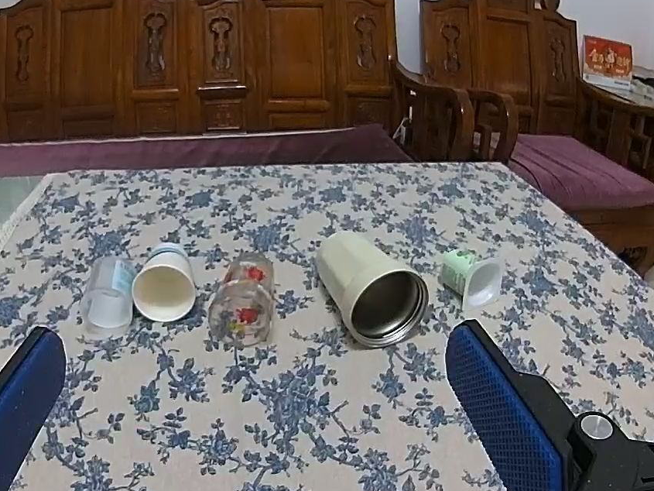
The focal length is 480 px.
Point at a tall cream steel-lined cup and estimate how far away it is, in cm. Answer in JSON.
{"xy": [380, 298], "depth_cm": 51.2}
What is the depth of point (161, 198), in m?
0.815
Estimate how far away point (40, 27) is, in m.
1.486
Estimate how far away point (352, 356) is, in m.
0.463
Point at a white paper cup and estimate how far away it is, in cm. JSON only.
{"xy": [165, 291], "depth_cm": 50.7}
